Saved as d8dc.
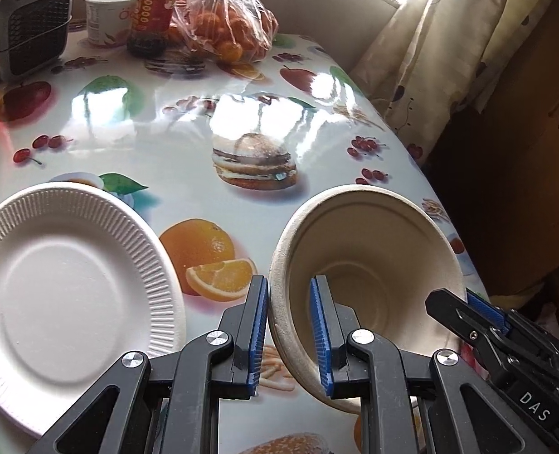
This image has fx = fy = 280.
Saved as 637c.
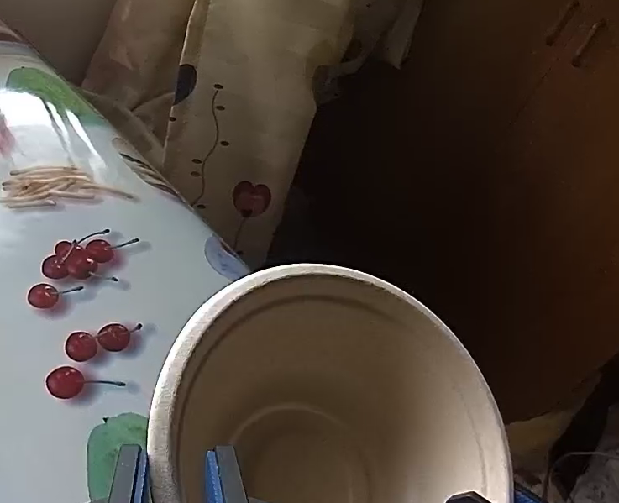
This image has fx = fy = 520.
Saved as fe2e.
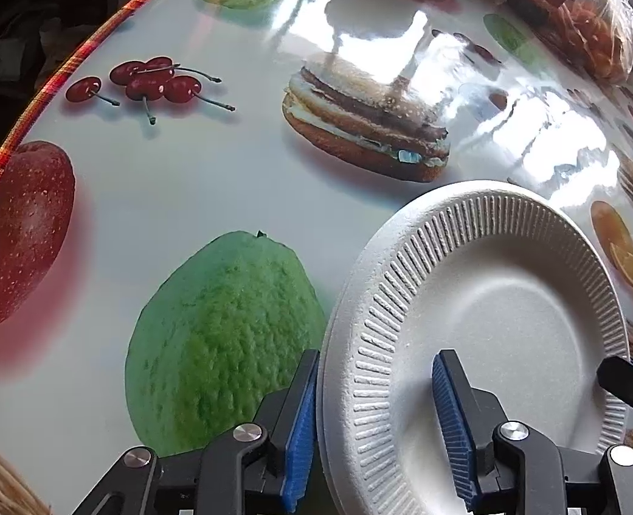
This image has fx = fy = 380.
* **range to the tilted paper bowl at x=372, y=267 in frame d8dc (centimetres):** 18.4
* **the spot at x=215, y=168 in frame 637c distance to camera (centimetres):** 54.6
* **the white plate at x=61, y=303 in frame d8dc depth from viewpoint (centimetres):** 13.9
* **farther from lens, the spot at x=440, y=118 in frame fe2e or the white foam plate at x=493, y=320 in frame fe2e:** spot at x=440, y=118 in frame fe2e
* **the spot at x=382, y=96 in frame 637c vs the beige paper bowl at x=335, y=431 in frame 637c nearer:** beige paper bowl at x=335, y=431 in frame 637c
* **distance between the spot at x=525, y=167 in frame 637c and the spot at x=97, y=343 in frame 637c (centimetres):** 78.0
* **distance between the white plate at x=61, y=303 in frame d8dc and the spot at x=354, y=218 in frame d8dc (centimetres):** 20.2
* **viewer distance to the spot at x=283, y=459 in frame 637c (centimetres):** 17.7
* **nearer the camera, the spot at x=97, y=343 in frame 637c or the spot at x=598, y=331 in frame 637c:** spot at x=97, y=343 in frame 637c
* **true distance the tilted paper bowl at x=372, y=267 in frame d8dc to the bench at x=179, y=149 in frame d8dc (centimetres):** 20.7
